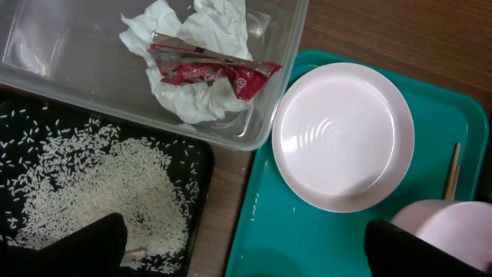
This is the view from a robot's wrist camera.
**From the fingertips, how far forward (along the gripper axis) is the teal tray seen at [303, 242]? (Unit: millimetres) Number only.**
163

**To line the tool tip up with the red wrapper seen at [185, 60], do you move up or down in the image?**
up

**How far must the fingertips go to be at the black tray seen at [72, 115]? (Unit: millimetres) Number only.**
294

